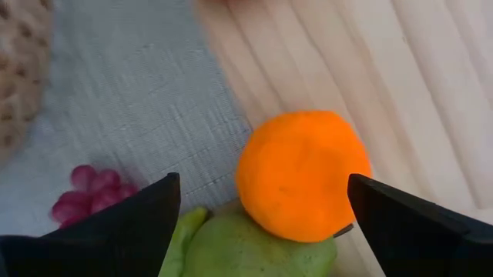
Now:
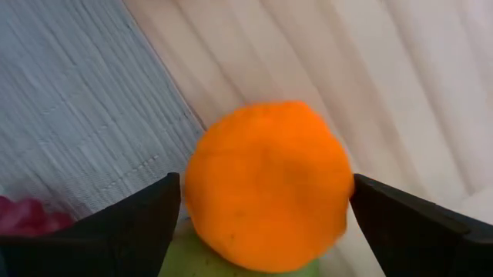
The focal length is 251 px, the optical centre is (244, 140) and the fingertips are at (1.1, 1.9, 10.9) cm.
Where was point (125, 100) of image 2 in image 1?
[192, 101]
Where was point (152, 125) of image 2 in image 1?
[209, 123]
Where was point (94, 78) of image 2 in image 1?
[170, 82]
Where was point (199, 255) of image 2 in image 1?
[240, 225]
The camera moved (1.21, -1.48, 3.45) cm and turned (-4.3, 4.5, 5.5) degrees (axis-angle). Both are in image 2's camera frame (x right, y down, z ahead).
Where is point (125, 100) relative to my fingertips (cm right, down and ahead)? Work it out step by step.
In image 1: (192, 101)
Lens distortion: small
Corrected for the turn = (192, 101) rotated by (4.3, -4.5, -5.5) degrees = (166, 87)
Shift in x = 166 - 125 = 41 px
Pixels from centre = 166 - 244 = -78 px
Depth = (focal length × move right - pixels from centre × move ahead) / shift = (251 × 1.21 - (-78) × 3.45) / 41 = (303.71 - (-269.1)) / 41 = 572.81 / 41 = 14.0 cm
Right of the camera = (x - centre x) × depth / focal length = (125 - 244) × 14.0 / 251 = -6.6 cm
Down from the camera = (y - centre y) × depth / focal length = (100 - 140) × 14.0 / 251 = -2.2 cm
From the fingertips = (right, down, depth) - fingertips = (-6.6, -2.2, 14.0) - (1.1, 1.9, 10.9) = (-7.7, -4.1, 3.1) cm
Between the fingers? no
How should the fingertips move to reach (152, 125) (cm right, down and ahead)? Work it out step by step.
In image 1: (209, 123)
Lens distortion: small
Corrected for the turn = (209, 123) rotated by (4.3, -4.5, -5.5) degrees = (186, 108)
Shift in x = 186 - 152 = 34 px
Pixels from centre = 186 - 244 = -58 px
Depth = (focal length × move right - pixels from centre × move ahead) / shift = (251 × 1.21 - (-58) × 3.45) / 34 = (303.71 - (-200.1)) / 34 = 503.81 / 34 = 14.8 cm
Right of the camera = (x - centre x) × depth / focal length = (152 - 244) × 14.8 / 251 = -5.4 cm
Down from the camera = (y - centre y) × depth / focal length = (125 - 140) × 14.8 / 251 = -0.9 cm
From the fingertips = (right, down, depth) - fingertips = (-5.4, -0.9, 14.8) - (1.1, 1.9, 10.9) = (-6.5, -2.8, 3.9) cm
Between the fingers? no
